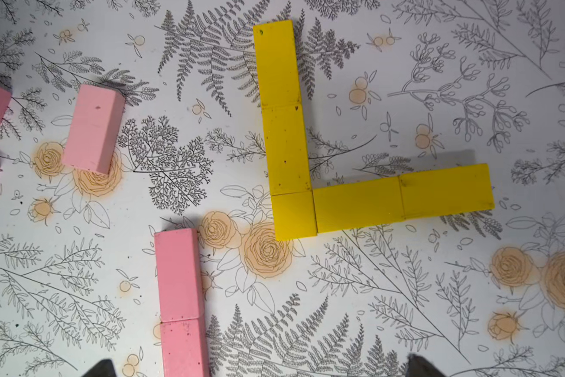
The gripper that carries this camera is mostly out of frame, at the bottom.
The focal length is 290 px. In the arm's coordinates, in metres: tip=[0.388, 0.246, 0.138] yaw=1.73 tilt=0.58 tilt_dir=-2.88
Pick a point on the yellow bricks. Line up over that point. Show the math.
Yellow bricks: pixel (283, 126)
Where the gripper would land: (270, 300)
Error right in the image ≈ 0.010 m
Error up in the image ≈ 0.119 m
Image right, in the arm's axes = (cos(yaw), sin(yaw)) = (cos(1.73), sin(1.73)) = (-0.159, 0.987)
Image up, in the arm's axes = (-sin(yaw), cos(yaw)) = (-0.987, -0.159)
Move = error right × image right + error up × image up = 0.010 × (-0.159, 0.987) + 0.119 × (-0.987, -0.159) = (-0.119, -0.009) m
Target = tip + move = (0.388, 0.246) + (-0.119, -0.009) = (0.269, 0.237) m
Distance to move = √((-0.119)² + (-0.009)²) = 0.119 m
Lined up to begin with (within 0.02 m)? 0.119 ≥ 0.02, so no
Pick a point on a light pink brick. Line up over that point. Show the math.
Light pink brick: pixel (94, 127)
Where the gripper would land: (270, 300)
Error right in the image ≈ -0.136 m
Error up in the image ≈ 0.121 m
Image right, in the arm's axes = (cos(yaw), sin(yaw)) = (cos(1.73), sin(1.73)) = (-0.159, 0.987)
Image up, in the arm's axes = (-sin(yaw), cos(yaw)) = (-0.987, -0.159)
Move = error right × image right + error up × image up = -0.136 × (-0.159, 0.987) + 0.121 × (-0.987, -0.159) = (-0.098, -0.153) m
Target = tip + move = (0.388, 0.246) + (-0.098, -0.153) = (0.290, 0.093) m
Distance to move = √((-0.098)² + (-0.153)²) = 0.182 m
Lined up to begin with (within 0.02 m)? 0.182 ≥ 0.02, so no
